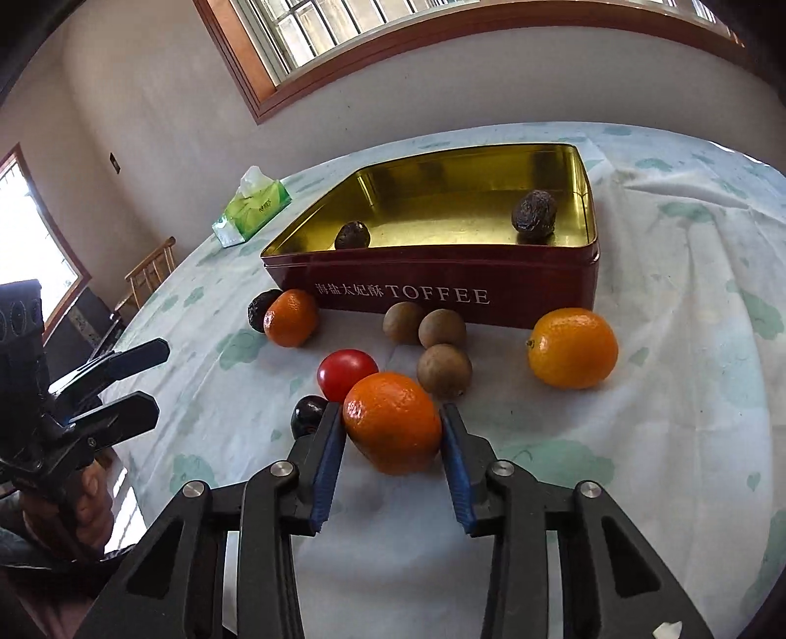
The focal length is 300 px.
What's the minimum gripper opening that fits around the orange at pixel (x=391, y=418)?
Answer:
About 4.0 centimetres
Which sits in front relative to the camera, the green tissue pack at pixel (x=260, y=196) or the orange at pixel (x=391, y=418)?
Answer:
The orange
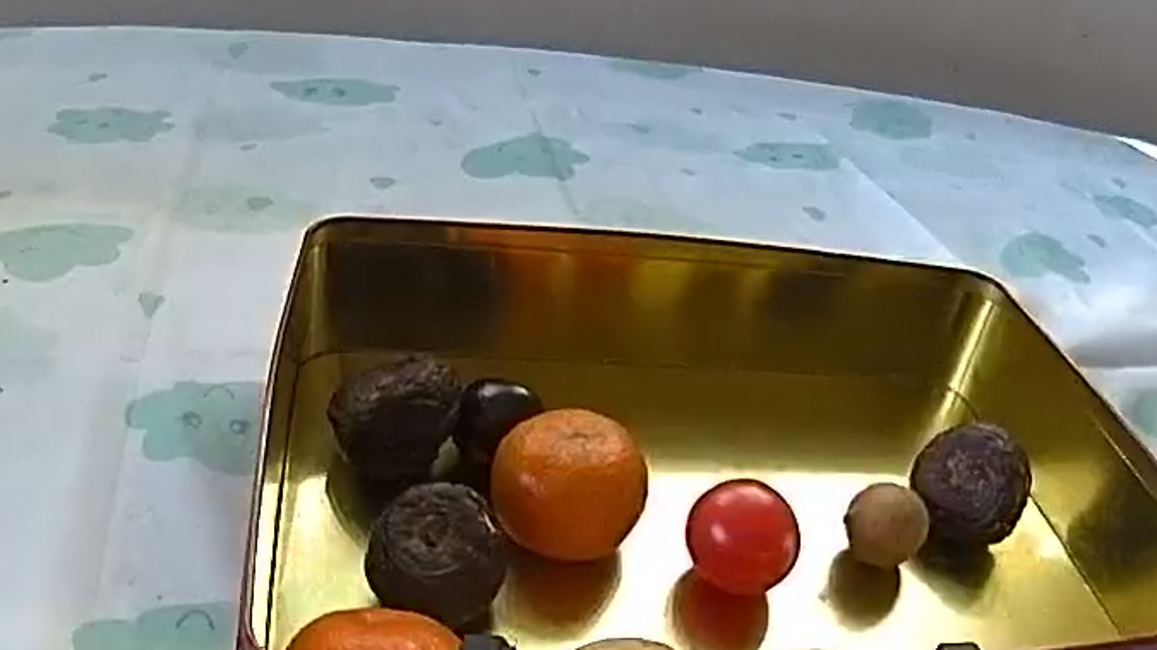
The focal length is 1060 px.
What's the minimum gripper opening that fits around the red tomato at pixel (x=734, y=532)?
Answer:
About 2.9 centimetres
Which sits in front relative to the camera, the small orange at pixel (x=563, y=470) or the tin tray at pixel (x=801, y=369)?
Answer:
The small orange
